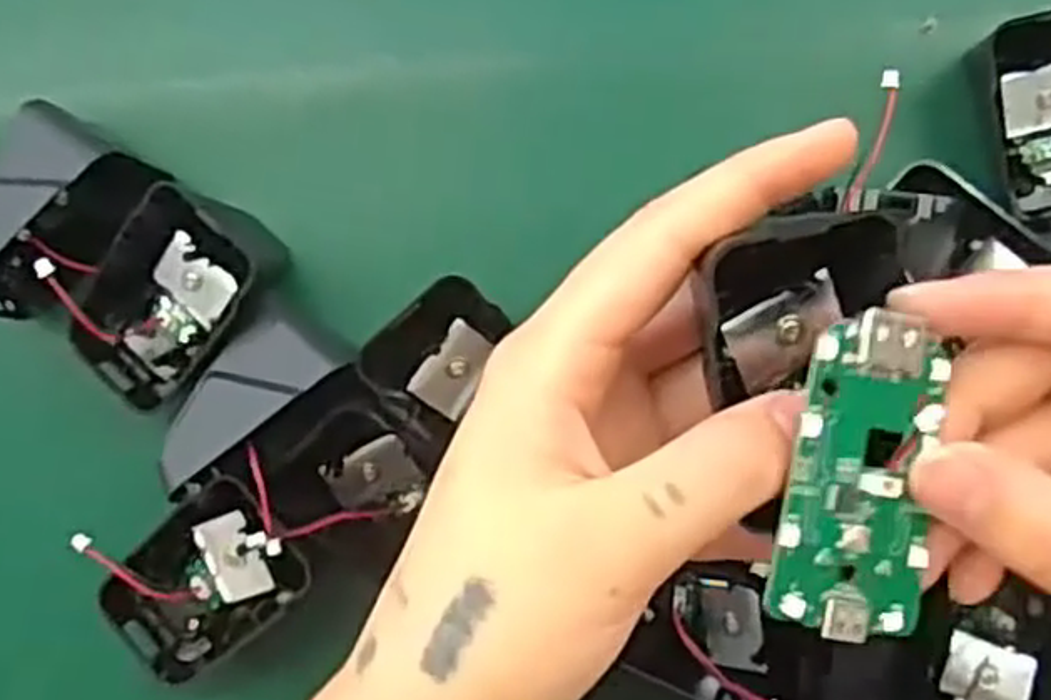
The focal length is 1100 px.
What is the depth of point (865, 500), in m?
0.217
